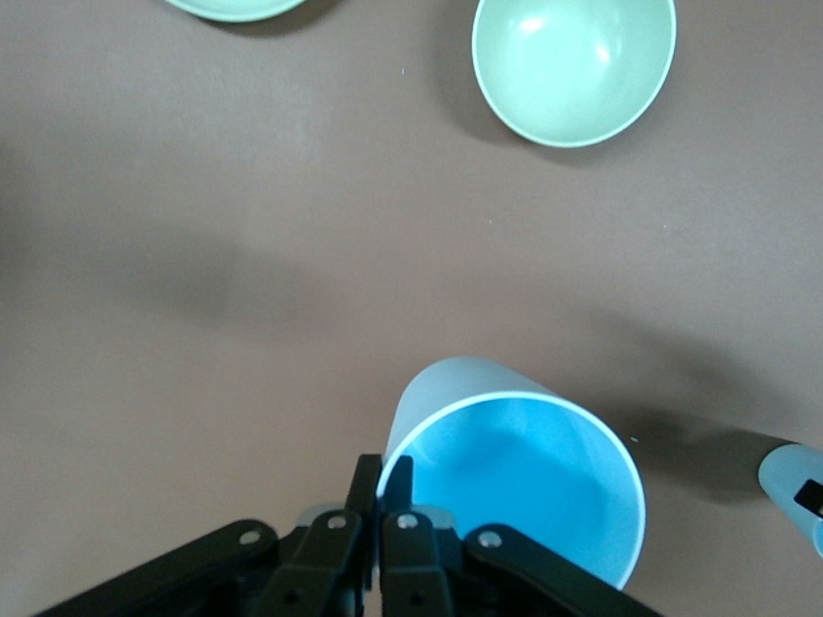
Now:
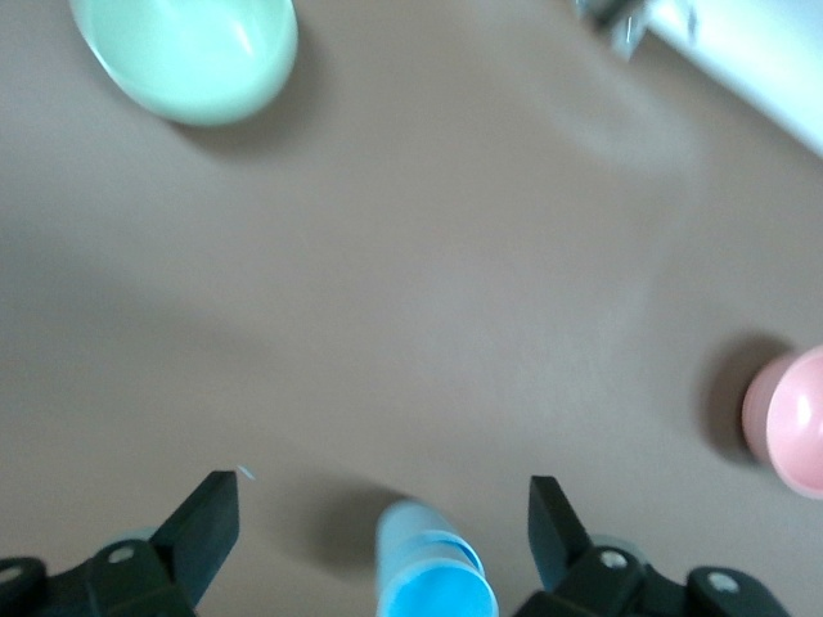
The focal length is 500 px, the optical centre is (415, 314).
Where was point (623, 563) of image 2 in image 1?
on the gripper
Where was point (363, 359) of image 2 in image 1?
[731, 327]
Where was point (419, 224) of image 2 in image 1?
[781, 186]
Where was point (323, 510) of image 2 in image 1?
[704, 461]
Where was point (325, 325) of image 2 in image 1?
[694, 303]
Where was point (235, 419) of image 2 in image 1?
[622, 398]
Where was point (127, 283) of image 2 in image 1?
[518, 302]
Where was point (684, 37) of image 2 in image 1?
out of view
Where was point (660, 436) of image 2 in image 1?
out of view
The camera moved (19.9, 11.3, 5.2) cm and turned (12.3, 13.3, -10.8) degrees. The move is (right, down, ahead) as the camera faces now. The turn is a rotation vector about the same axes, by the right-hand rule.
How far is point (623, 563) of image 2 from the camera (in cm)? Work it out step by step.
Same point in image 1: it moves with the camera, so can't triangulate
Estimated depth: about 10.2 cm
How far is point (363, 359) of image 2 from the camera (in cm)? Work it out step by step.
Same point in image 1: (731, 327)
Lens distortion: small
With the camera's turn undone = (731, 327) rotated by (-12.3, -13.3, 10.8) degrees = (579, 475)
Shift in x = 579 - 363 = 216 px
Pixels from centre = 579 - 415 = 164 px
Depth = (focal length * move right - pixels from centre * move ahead) / shift = (500 * 19.9 - 164 * 5.2) / 216 = (9950 - 852.8) / 216 = 9097.2 / 216 = 42.1 cm
